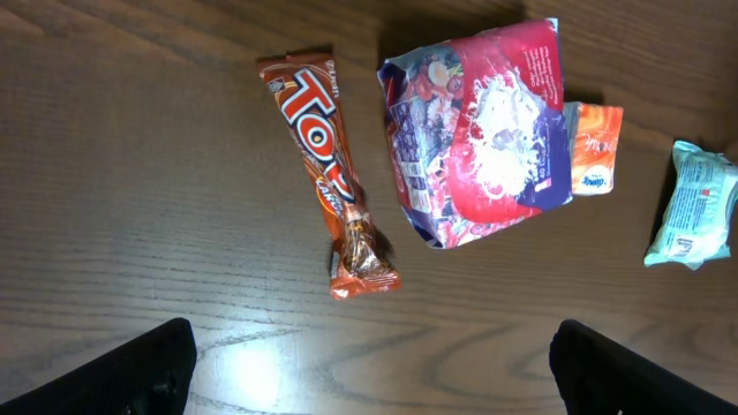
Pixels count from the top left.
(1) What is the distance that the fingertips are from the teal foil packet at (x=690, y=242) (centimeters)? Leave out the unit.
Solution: 43.1
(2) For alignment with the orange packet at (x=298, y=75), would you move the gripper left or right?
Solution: left
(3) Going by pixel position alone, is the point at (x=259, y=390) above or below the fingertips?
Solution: below
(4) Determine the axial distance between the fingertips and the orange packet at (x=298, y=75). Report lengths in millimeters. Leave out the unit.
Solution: 176
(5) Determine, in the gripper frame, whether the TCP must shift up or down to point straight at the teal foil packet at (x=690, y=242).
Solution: down
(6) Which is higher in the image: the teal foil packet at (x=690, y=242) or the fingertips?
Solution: the teal foil packet at (x=690, y=242)
